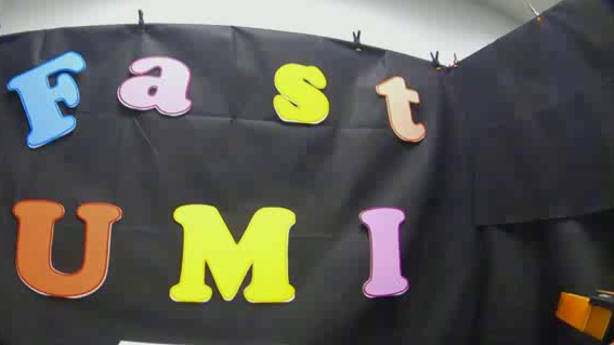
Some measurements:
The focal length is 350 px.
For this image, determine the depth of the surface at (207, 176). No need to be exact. about 0.93 meters
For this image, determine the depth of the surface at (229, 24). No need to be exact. about 1.12 meters
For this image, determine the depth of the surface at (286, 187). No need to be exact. about 1.01 meters
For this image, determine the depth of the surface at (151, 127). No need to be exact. about 0.91 meters
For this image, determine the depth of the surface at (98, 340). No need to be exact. about 0.67 meters
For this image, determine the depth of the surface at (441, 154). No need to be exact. about 1.23 meters
